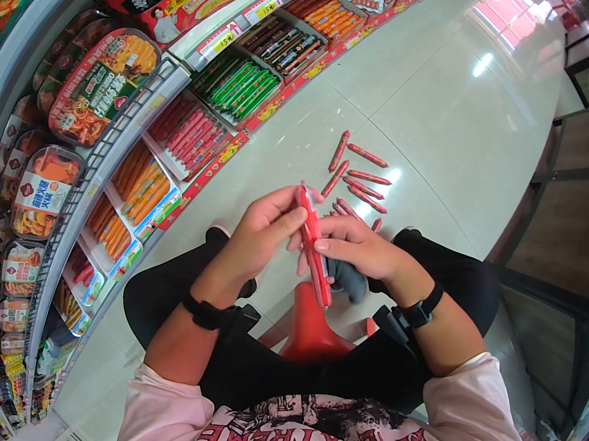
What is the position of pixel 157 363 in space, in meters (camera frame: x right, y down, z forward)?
(-0.200, 0.215, 0.284)

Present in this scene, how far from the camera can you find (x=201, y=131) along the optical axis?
68.6 cm

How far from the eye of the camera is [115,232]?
0.70 meters

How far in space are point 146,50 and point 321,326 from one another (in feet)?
2.54

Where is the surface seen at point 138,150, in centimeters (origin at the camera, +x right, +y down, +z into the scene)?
(-49.7, -22.9, 66.4)

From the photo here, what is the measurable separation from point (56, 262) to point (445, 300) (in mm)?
794

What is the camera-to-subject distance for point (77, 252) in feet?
2.31

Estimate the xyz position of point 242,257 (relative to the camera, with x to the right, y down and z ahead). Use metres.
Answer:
(-0.061, 0.044, 0.291)

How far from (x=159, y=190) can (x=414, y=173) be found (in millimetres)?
893

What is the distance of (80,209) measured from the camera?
379mm

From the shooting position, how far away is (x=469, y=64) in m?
0.87

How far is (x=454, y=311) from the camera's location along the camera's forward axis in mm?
286

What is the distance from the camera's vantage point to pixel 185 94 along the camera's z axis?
0.69 metres

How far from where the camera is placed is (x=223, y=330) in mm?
332

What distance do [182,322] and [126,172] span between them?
0.62m

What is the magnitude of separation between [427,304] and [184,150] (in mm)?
730

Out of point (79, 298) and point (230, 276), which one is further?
point (79, 298)

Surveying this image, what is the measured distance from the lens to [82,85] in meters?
0.24

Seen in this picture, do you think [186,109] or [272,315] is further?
[272,315]

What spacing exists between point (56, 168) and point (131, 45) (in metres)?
0.26

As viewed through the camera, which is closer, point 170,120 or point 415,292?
point 415,292
